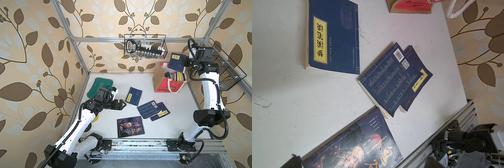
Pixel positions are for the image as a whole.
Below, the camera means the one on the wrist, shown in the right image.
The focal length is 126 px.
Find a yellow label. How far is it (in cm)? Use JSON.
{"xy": [320, 40], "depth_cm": 27.6}
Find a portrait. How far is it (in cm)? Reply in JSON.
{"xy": [351, 155], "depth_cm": 28.4}
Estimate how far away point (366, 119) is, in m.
0.32
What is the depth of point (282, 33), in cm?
25.7
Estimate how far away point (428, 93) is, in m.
0.47
